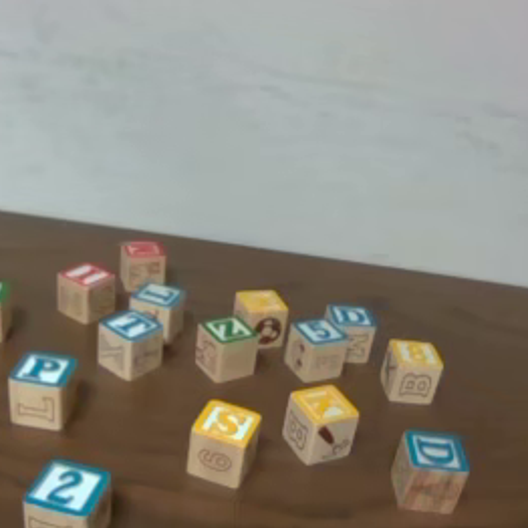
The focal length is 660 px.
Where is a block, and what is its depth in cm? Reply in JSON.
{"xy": [69, 494], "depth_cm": 28.4}
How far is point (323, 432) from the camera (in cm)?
35.8
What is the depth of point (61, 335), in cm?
44.7
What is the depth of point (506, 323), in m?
0.563
